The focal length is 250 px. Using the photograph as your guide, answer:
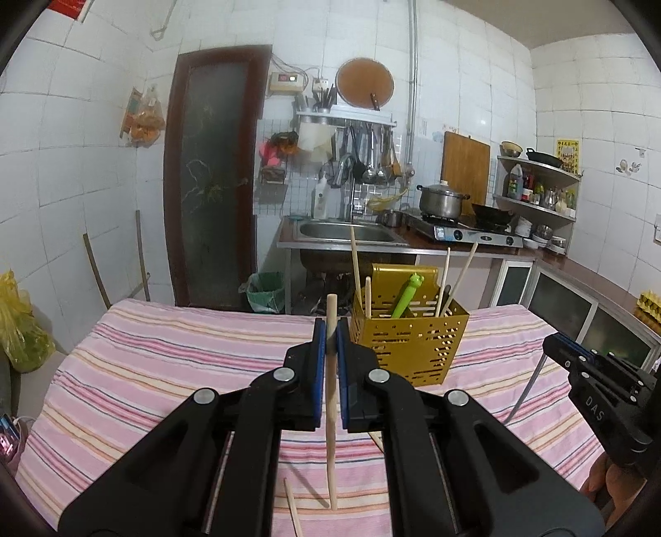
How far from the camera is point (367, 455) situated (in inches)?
9.03

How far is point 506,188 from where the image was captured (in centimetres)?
159.3

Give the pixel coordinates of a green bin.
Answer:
[267, 291]

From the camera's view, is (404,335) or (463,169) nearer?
(404,335)

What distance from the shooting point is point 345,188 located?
1469 mm

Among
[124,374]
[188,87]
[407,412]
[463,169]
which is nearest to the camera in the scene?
[407,412]

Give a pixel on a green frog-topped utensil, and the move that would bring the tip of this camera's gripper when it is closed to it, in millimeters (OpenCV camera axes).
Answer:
(407, 300), offset (108, 17, 217)

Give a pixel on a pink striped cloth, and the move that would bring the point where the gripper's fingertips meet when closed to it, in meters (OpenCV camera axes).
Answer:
(165,372), offset (-0.246, 0.128, 0.167)

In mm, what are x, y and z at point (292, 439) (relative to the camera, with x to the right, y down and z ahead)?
(-45, 206, 245)

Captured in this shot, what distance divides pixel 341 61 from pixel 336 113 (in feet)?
1.321

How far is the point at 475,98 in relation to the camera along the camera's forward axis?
54.91 inches

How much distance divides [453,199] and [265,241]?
1.139 metres

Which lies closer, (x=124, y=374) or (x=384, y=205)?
(x=124, y=374)

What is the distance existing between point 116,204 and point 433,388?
1755 mm

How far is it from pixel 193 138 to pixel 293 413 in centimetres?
172.6

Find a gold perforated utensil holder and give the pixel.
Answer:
(407,345)

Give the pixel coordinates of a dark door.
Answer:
(215, 178)

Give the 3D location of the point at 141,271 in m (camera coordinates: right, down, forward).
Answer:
(-1.358, 0.055, 1.463)

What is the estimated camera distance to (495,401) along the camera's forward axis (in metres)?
0.289

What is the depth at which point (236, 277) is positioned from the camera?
166.4cm

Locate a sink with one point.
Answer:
[347, 234]

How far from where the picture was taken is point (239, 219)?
1.528 metres

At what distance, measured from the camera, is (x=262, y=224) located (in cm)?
154.2
